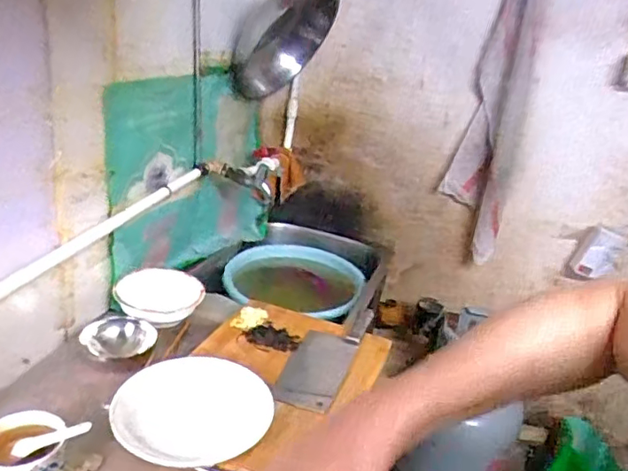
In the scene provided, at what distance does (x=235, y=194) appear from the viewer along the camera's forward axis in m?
1.293

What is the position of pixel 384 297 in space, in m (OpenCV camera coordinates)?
(0.207, 0.182, 1.635)

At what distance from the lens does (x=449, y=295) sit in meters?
1.713

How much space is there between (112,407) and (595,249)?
1.258 m

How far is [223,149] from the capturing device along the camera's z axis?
48.36 inches

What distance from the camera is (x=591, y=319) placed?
1509 millimetres

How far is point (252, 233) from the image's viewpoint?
1415 mm

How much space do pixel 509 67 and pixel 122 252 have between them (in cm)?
132.1

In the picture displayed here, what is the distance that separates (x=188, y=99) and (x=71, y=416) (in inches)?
22.54

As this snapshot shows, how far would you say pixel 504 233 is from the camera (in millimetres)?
1564

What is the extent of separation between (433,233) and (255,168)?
2.068ft

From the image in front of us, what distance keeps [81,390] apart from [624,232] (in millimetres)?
1337

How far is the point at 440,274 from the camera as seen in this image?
5.487ft

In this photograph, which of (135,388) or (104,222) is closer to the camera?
(135,388)

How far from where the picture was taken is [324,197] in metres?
1.450

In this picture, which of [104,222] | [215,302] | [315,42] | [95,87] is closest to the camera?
[95,87]

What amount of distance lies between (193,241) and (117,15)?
1.777 feet

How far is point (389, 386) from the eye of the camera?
1006 millimetres

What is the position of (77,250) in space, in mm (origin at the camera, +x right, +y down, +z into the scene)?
(-371, 24, 881)

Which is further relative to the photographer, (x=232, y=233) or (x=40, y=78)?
(x=232, y=233)

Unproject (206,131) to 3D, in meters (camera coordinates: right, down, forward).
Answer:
(-0.215, -0.209, 1.127)

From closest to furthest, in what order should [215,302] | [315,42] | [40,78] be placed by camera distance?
[40,78]
[215,302]
[315,42]

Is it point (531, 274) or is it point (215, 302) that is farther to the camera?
point (531, 274)
